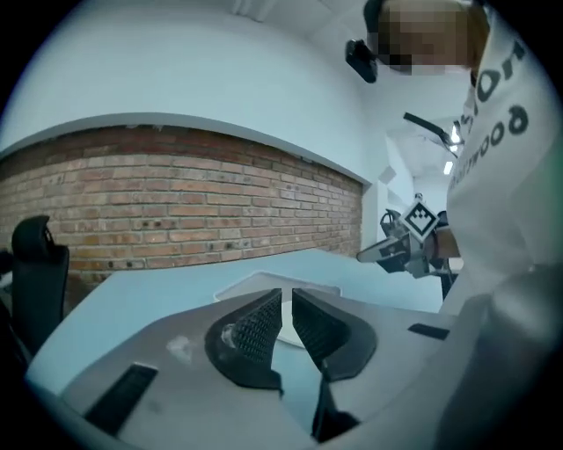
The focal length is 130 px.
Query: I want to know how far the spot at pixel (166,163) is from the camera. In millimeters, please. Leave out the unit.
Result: 474
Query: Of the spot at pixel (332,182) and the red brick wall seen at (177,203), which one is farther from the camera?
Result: spot at pixel (332,182)
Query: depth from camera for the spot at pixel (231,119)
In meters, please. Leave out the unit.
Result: 0.502
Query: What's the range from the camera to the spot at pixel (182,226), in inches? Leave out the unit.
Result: 21.2
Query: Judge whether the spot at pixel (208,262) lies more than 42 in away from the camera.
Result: No.
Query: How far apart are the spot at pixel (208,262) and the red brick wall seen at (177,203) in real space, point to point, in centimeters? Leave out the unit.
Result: 32.6
